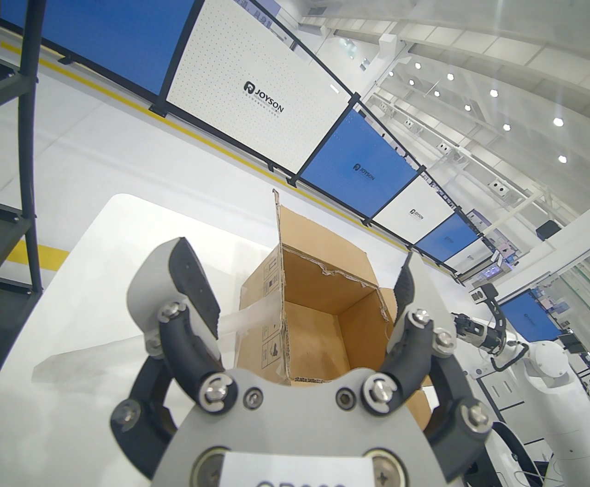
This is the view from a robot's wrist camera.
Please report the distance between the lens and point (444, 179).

Depth: 557.9 cm.

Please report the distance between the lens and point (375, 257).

Depth: 279.9 cm.

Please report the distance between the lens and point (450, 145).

Depth: 537.9 cm.

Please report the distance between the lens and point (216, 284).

Depth: 46.3 cm.

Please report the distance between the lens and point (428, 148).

Depth: 564.8 cm.

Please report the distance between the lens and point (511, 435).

Depth: 128.1 cm.

